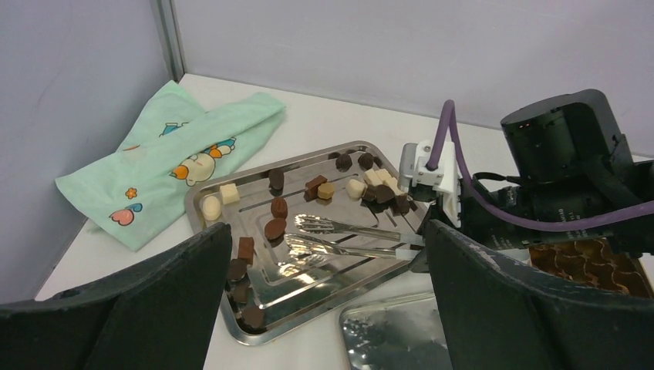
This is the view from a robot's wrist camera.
1. What's the forward offset of the metal tray at 301,287 from the fingertips along the tool axis, in centimeters?
~9.6 centimetres
2. Should the jaws be shifted right to match up with the metal tray at 301,287? Reply YES or NO.
NO
3. How far do I need to slide sideways to line up with the green cloth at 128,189, in centimeters?
left by 28.2 centimetres
4. the depth at the green cloth, in centimeters?
~46.3 centimetres
